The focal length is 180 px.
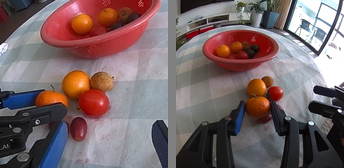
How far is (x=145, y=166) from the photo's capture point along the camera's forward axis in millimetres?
143

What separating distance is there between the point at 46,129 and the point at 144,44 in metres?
0.18

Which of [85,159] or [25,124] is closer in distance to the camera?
[25,124]

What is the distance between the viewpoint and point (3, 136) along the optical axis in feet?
0.38

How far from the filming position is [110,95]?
0.699 feet

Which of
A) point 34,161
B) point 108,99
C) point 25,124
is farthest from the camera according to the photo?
point 108,99

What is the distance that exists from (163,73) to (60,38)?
17.9cm

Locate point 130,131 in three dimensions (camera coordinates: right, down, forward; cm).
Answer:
(4.8, 5.0, 17.3)

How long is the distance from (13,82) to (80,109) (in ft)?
0.55

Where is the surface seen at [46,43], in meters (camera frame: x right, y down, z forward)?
(-0.053, -0.056, 0.237)

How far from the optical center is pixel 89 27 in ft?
1.00

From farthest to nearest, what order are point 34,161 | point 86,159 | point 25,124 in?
point 86,159
point 25,124
point 34,161

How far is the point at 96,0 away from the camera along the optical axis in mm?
326

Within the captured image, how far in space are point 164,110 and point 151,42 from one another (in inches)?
4.58

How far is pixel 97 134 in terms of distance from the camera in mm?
188

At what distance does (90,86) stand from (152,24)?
0.16m

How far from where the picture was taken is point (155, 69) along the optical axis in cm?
21.0

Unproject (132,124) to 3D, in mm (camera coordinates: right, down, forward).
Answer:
(51, 43, 177)

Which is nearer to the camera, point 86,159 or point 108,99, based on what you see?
point 86,159

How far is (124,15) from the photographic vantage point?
0.28 meters

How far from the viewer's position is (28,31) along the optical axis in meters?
0.44

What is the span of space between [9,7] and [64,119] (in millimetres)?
3019

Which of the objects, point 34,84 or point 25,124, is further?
point 34,84
